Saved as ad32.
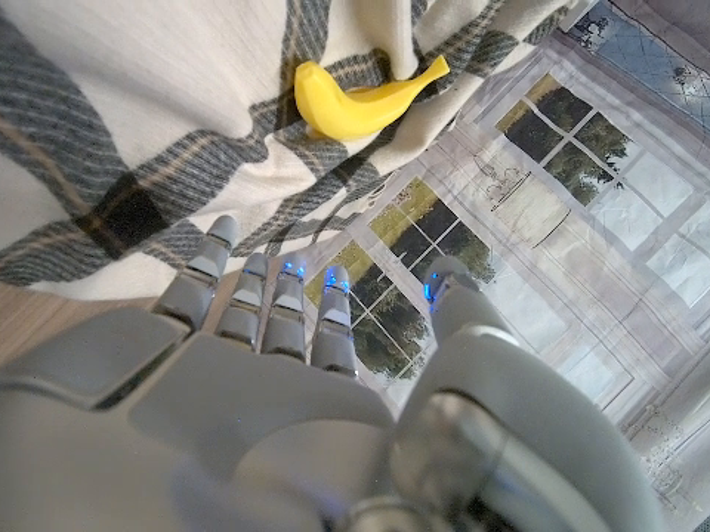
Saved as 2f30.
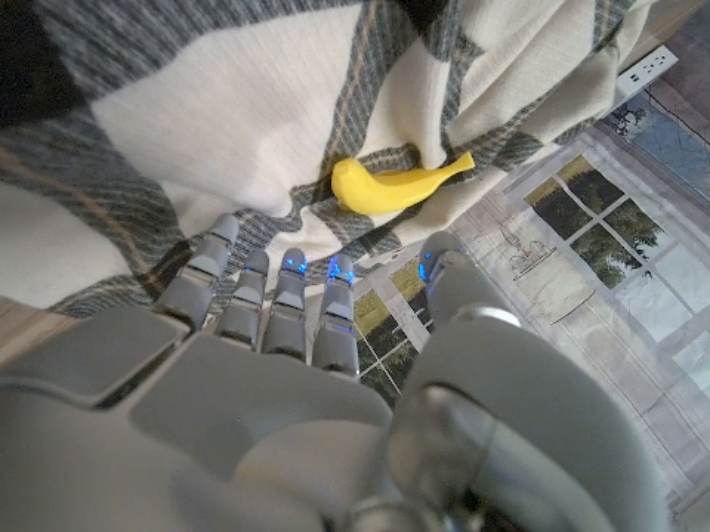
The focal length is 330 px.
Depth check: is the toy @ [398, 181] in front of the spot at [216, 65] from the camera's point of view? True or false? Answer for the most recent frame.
False
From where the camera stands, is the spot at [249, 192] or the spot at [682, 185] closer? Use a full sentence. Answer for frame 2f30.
Depth-wise, of the spot at [249, 192] and the spot at [682, 185], the nearer is the spot at [249, 192].
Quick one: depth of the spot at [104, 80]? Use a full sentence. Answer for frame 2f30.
The camera's distance to the spot at [104, 80] comes out to 9.3 cm.
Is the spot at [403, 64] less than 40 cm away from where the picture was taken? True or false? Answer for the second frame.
True
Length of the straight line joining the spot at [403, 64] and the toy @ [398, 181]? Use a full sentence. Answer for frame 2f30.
The 3D distance between the spot at [403, 64] and the toy @ [398, 181] comes to 14.7 cm.
